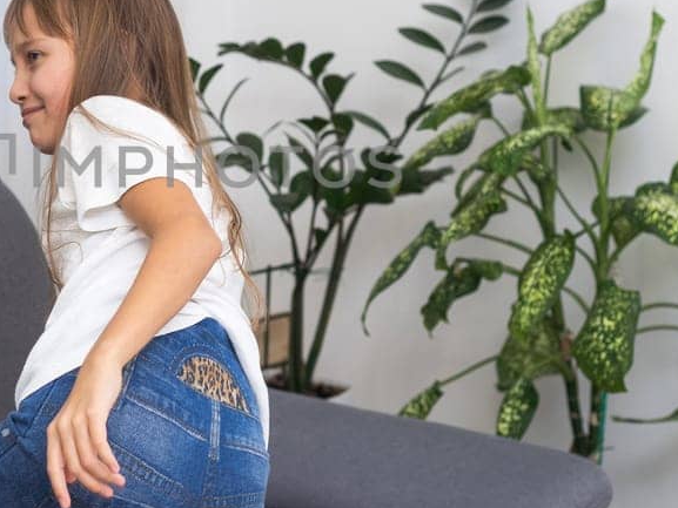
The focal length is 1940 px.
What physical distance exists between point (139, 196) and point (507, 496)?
746mm

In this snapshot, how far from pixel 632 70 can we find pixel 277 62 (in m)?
0.56

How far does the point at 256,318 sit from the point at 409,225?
31cm

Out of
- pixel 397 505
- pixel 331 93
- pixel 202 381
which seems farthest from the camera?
pixel 331 93

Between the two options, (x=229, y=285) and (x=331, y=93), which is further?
(x=331, y=93)

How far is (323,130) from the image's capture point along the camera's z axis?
10.1 ft

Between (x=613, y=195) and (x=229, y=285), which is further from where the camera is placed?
(x=613, y=195)

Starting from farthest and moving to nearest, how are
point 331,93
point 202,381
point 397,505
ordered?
point 331,93
point 397,505
point 202,381

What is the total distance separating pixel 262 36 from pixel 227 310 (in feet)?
5.30

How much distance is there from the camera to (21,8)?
196 centimetres

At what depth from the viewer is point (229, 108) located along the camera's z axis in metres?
3.46

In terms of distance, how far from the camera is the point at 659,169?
301 cm

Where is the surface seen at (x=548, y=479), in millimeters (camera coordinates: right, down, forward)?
(253, 274, 2425)

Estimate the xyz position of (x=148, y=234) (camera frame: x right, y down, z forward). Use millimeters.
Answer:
(-180, -19, 1836)

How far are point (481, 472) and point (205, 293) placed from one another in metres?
0.66

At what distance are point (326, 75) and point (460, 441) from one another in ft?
2.60

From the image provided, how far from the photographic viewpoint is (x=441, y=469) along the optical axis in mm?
2428

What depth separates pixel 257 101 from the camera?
345cm

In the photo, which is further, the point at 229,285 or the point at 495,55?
the point at 495,55

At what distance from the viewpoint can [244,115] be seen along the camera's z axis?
11.3 feet

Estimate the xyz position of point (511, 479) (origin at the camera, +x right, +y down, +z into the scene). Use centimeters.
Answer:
(21, 27, 241)

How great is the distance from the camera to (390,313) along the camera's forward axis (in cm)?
336

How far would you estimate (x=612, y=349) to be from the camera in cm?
266
